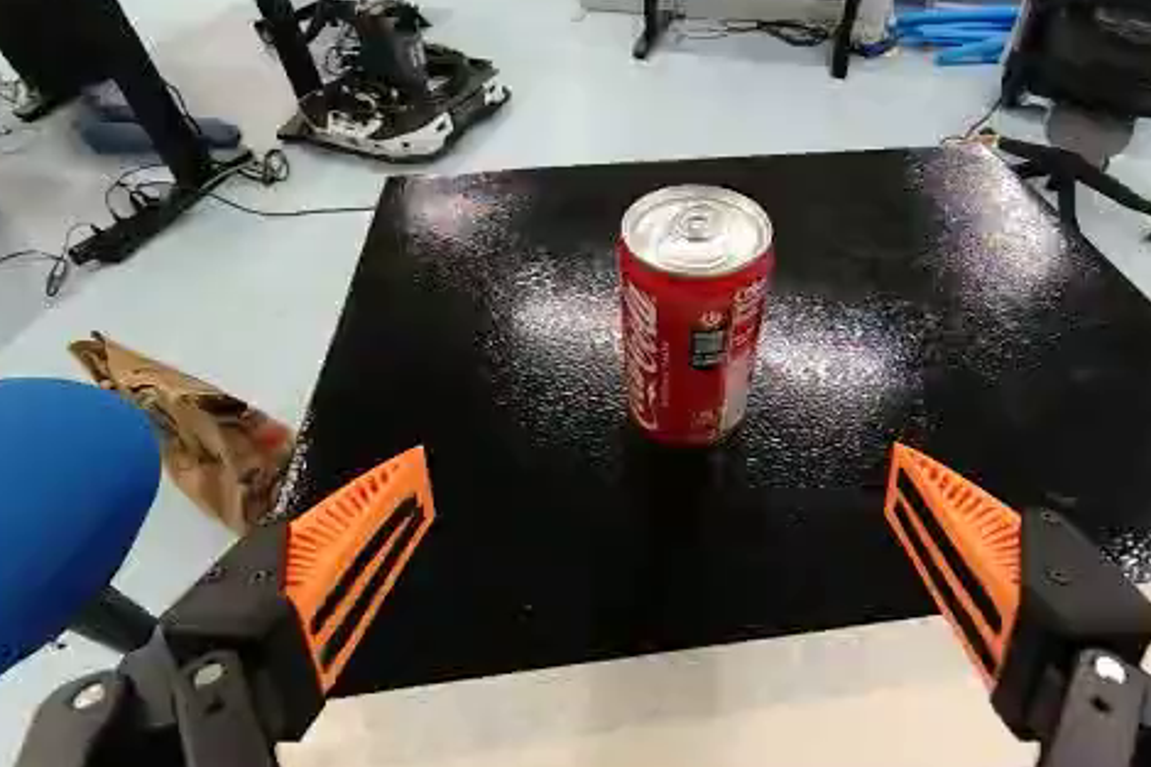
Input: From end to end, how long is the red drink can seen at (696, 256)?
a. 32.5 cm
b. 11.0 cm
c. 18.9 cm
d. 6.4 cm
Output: b
